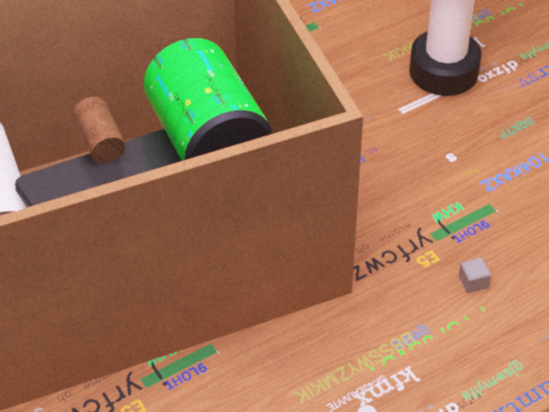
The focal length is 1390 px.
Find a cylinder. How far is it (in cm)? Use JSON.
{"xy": [99, 130], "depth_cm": 111.2}
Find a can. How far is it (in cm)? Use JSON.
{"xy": [202, 99], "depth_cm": 108.5}
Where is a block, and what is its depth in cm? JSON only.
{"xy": [474, 275], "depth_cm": 121.1}
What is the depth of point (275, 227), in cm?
111.4
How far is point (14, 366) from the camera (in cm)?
111.0
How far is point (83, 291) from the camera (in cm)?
107.7
